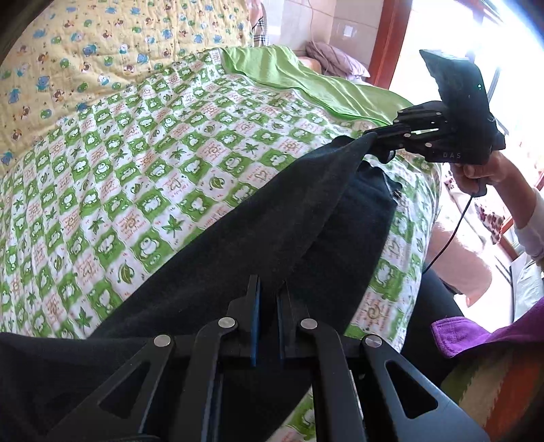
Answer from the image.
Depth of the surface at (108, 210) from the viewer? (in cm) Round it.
Roughly 23 centimeters.
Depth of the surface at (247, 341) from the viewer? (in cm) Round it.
Roughly 7 centimeters.
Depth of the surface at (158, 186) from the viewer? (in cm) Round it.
Roughly 26 centimeters.
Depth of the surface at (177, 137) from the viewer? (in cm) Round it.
Roughly 32 centimeters.
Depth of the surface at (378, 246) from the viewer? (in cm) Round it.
Roughly 22 centimeters.
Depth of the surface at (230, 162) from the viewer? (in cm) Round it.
Roughly 29 centimeters.
